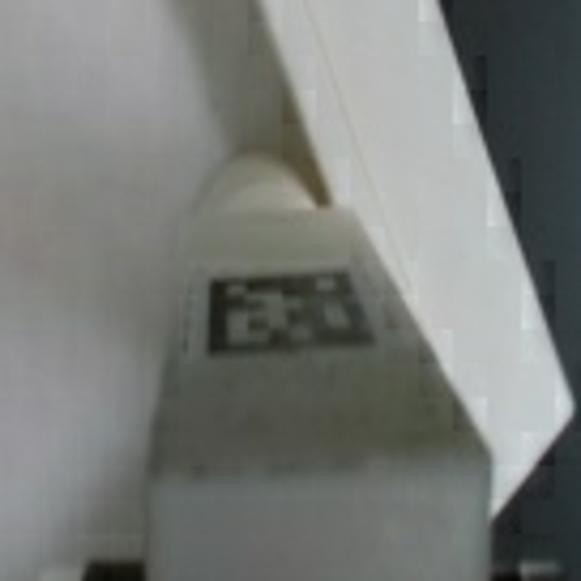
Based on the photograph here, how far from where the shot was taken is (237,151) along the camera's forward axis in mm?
150

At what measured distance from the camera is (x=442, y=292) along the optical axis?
133 mm

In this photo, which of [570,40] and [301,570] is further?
[570,40]

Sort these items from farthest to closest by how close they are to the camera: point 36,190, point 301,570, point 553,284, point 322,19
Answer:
point 553,284, point 36,190, point 322,19, point 301,570

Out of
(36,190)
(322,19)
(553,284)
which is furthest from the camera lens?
(553,284)

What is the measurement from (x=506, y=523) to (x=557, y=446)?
0.017 m

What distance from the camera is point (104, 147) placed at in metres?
0.146

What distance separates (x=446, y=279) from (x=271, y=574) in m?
0.079

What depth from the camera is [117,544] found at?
0.158 meters

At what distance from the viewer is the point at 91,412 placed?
15.4 centimetres

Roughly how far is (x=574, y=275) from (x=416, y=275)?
0.186ft

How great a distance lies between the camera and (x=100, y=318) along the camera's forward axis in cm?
15.1

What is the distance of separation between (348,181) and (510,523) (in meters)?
0.078

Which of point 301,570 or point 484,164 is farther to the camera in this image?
point 484,164

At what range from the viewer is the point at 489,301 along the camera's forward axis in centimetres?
13.4

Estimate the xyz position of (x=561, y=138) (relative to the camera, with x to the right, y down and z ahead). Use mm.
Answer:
(64, -20, 162)

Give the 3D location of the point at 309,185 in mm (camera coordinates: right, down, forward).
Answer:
(4, -13, 147)

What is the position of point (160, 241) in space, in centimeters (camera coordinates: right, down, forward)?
(-2.9, -0.6, 15.1)

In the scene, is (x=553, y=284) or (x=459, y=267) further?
(x=553, y=284)

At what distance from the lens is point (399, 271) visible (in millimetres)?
131

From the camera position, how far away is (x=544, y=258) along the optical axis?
166 millimetres

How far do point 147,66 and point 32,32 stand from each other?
2.5 centimetres
